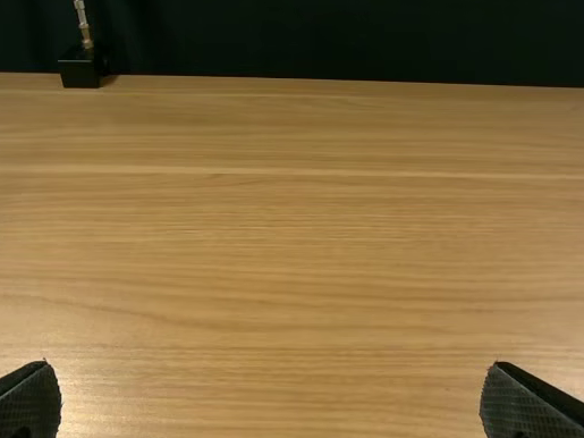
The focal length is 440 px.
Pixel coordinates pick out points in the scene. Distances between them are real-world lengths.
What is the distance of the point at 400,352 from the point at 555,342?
0.328ft

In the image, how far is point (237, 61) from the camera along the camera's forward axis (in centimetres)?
67.3

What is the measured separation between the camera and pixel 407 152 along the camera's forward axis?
455mm

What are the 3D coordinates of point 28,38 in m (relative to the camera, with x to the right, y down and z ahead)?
(-0.390, -0.269, 0.630)

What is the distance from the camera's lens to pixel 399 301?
0.298m

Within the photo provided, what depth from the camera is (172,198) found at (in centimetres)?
37.2

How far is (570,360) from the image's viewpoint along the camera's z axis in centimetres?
27.0

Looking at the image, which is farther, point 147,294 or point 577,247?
point 577,247

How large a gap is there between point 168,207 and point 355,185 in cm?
16.6

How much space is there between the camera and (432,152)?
458mm

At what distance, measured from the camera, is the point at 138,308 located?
10.94 inches

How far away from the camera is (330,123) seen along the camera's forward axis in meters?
0.498

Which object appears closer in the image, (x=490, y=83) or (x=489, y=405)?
(x=489, y=405)

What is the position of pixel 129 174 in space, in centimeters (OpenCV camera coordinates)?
(-14.8, -4.1, 39.6)

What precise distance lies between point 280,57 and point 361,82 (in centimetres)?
14.5

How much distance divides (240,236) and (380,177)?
153 mm

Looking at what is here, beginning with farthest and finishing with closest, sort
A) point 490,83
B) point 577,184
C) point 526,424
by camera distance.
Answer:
1. point 490,83
2. point 577,184
3. point 526,424

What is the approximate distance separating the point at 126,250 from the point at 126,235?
17 millimetres

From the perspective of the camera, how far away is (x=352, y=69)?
685mm

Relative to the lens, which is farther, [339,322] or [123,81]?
[123,81]

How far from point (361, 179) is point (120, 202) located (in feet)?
0.702

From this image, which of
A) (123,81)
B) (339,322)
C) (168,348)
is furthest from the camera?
(123,81)

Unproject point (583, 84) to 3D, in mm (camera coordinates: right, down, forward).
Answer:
(451, -209, 704)
